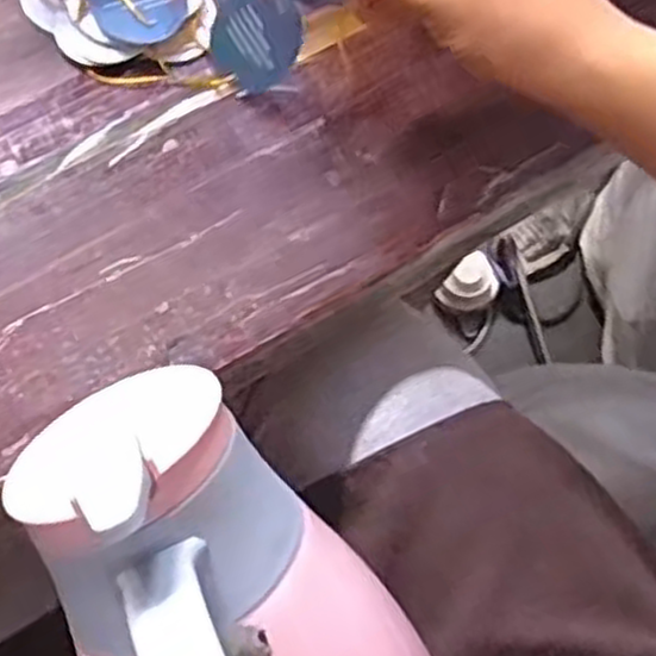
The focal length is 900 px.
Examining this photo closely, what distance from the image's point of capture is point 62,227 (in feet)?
1.340

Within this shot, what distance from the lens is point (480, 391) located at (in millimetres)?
476

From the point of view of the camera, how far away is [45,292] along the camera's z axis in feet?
1.307

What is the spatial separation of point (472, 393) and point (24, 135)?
10.12 inches

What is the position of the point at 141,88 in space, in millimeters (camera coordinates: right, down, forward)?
(-95, -122, 441)

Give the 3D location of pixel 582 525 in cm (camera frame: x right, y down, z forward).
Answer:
(12.0, 9.6, 47.8)

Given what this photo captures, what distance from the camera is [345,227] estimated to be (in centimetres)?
43.6

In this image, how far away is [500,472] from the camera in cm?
45.7

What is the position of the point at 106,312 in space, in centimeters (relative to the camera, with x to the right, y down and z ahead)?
(-10.2, -0.7, 40.1)

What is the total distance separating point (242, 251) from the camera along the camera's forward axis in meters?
0.422

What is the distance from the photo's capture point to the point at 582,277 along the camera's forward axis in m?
1.236

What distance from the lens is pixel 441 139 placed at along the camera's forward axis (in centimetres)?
45.5

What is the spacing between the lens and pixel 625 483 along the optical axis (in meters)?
0.833
